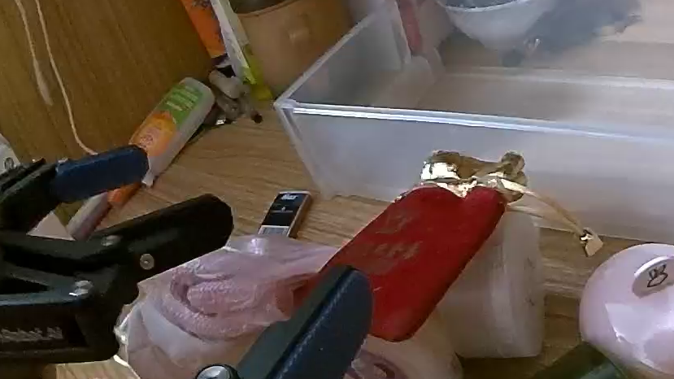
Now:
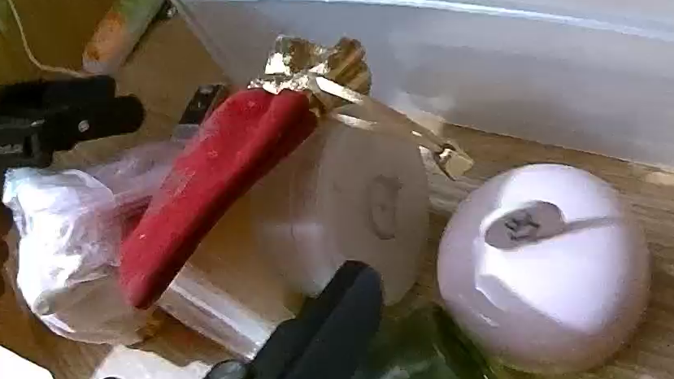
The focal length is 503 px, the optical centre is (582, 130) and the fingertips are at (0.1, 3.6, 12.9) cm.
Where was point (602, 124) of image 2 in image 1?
[664, 221]
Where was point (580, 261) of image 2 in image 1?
out of view
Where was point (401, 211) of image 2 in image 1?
[535, 288]
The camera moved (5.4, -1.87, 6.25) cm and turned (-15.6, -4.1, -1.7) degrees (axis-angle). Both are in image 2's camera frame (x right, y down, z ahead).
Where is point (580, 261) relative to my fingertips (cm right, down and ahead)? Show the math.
Same point in image 1: out of view, so can't triangulate
Estimated depth: about 12.1 cm
Right of the camera = (x - centre x) * depth / focal length = (580 - 582) * 12.1 / 503 = 0.0 cm
Down from the camera = (y - centre y) * depth / focal length = (261 - 130) * 12.1 / 503 = 3.2 cm
From the fingertips = (right, down, depth) - fingertips = (0.0, 3.2, 12.1) - (0.1, 3.6, 12.9) = (-0.1, -0.4, -0.8) cm
Is that point where the fingertips would close? yes
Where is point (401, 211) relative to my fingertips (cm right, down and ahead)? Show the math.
Same point in image 1: (535, 288)
Lens distortion: small
Without the rotation = (535, 288) rotated by (15.6, 4.1, 1.7) degrees = (570, 145)
Disparity in x = 570 - 401 = 169 px
Pixels from centre = 570 - 582 = -12 px
Depth = (focal length * move right - pixels from centre * move ahead) / disparity = (503 * 5.4 - (-12) * 6.25) / 169 = (2716.2 - (-75)) / 169 = 2791.2 / 169 = 16.5 cm
Right of the camera: about -6.3 cm
Down from the camera: about 2.8 cm
From the fingertips = (right, down, depth) - fingertips = (-6.3, 2.8, 16.5) - (0.1, 3.6, 12.9) = (-6.4, -0.8, 3.6) cm
Is that point where the fingertips would close? no
